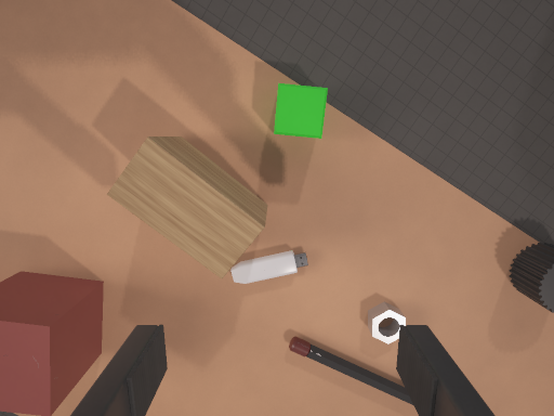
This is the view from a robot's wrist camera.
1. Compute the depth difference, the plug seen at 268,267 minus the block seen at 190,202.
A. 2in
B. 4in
A
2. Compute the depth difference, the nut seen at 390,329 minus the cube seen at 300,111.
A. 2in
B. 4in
A
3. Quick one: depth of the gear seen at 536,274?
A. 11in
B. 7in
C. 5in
B
